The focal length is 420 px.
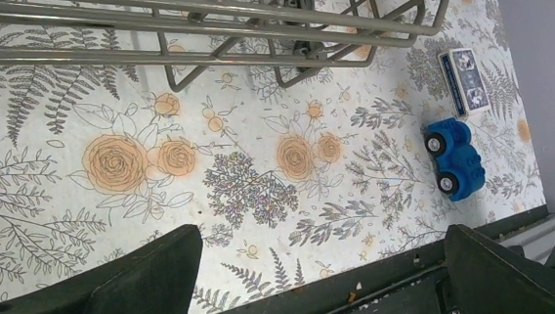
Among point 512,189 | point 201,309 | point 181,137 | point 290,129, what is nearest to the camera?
point 201,309

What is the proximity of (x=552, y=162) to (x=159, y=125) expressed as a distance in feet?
2.212

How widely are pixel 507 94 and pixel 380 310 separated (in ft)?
1.437

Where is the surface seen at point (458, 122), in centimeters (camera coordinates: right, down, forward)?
(21.9, -4.2, 48.7)

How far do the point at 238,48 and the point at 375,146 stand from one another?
0.559 ft

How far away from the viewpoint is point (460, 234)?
126mm

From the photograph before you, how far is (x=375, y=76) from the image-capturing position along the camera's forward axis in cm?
45.8

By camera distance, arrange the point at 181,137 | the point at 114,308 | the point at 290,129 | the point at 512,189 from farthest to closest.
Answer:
the point at 512,189, the point at 290,129, the point at 181,137, the point at 114,308

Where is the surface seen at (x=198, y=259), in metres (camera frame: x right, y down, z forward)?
(-0.027, 0.036, 0.150)

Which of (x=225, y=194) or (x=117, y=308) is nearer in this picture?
(x=117, y=308)

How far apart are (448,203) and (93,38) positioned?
39.9 cm

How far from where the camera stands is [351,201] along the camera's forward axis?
15.65 inches

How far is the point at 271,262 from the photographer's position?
335mm

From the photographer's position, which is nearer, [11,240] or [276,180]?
[11,240]

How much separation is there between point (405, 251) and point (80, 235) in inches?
11.94

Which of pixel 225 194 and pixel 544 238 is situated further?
pixel 544 238

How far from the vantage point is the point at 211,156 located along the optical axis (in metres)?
0.330

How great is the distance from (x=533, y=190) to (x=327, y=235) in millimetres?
433

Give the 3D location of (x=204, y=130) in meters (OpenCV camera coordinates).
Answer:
(-0.054, -0.020, 0.332)

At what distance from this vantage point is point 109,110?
0.297 meters

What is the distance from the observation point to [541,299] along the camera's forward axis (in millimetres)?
75

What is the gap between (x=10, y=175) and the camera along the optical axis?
25.9 centimetres

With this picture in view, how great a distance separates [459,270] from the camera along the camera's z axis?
0.126 m
